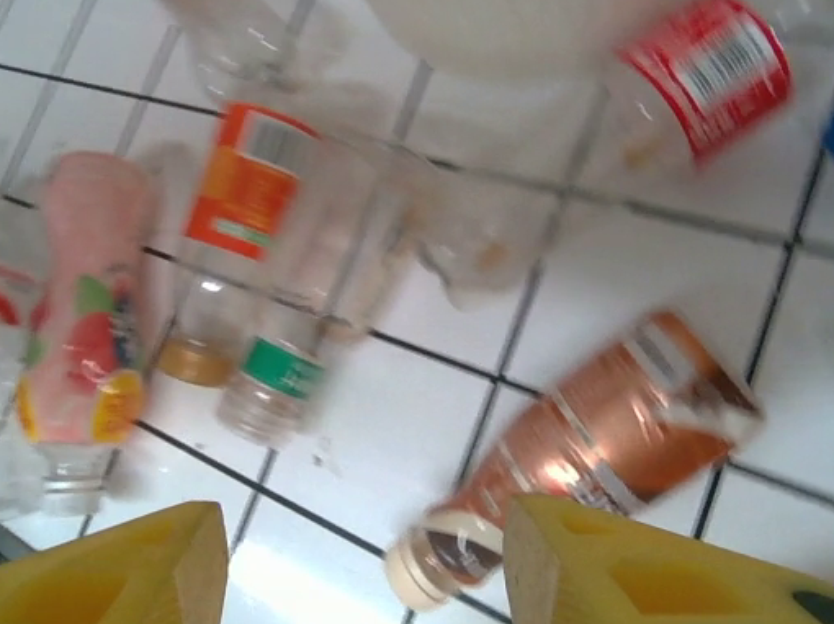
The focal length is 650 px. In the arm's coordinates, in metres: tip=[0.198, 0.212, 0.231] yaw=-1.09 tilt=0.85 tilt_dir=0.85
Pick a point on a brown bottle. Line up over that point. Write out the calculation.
Brown bottle: at (594, 450)
Going straight down, the gripper lands at: (550, 505)
Error right in the picture ≈ 0.025 m
Error up in the picture ≈ 0.021 m
Picture right, in the arm's axes = (cos(yaw), sin(yaw)) = (cos(-1.09), sin(-1.09)) = (0.462, -0.887)
Picture up, in the arm's axes = (-sin(yaw), cos(yaw)) = (0.887, 0.462)
Move = error right × picture right + error up × picture up = 0.025 × (0.462, -0.887) + 0.021 × (0.887, 0.462) = (0.030, -0.012) m
Target = tip + move = (0.198, 0.212) + (0.030, -0.012) = (0.228, 0.200) m
Distance to move = √(0.030² + (-0.012)²) = 0.032 m
Lined up already (within 0.02 m)? 0.032 ≥ 0.02, so no
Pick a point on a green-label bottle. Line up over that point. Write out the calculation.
Green-label bottle: at (275, 368)
Going straight down, the gripper lands at: (550, 505)
Error right in the picture ≈ -0.115 m
Error up in the picture ≈ 0.065 m
Picture right, in the arm's axes = (cos(yaw), sin(yaw)) = (cos(-1.09), sin(-1.09)) = (0.462, -0.887)
Picture up, in the arm's axes = (-sin(yaw), cos(yaw)) = (0.887, 0.462)
Move = error right × picture right + error up × picture up = -0.115 × (0.462, -0.887) + 0.065 × (0.887, 0.462) = (0.005, 0.132) m
Target = tip + move = (0.198, 0.212) + (0.005, 0.132) = (0.203, 0.344) m
Distance to move = √(0.005² + 0.132²) = 0.132 m
Lined up already (within 0.02 m)? 0.132 ≥ 0.02, so no
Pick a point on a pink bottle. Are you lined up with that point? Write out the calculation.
Pink bottle: at (87, 335)
Going straight down, the gripper lands at: (550, 505)
Error right in the picture ≈ -0.226 m
Error up in the picture ≈ 0.092 m
Picture right, in the arm's axes = (cos(yaw), sin(yaw)) = (cos(-1.09), sin(-1.09)) = (0.462, -0.887)
Picture up, in the arm's axes = (-sin(yaw), cos(yaw)) = (0.887, 0.462)
Move = error right × picture right + error up × picture up = -0.226 × (0.462, -0.887) + 0.092 × (0.887, 0.462) = (-0.023, 0.243) m
Target = tip + move = (0.198, 0.212) + (-0.023, 0.243) = (0.175, 0.455) m
Distance to move = √((-0.023)² + 0.243²) = 0.244 m
Lined up (within 0.02 m)? 0.244 ≥ 0.02, so no
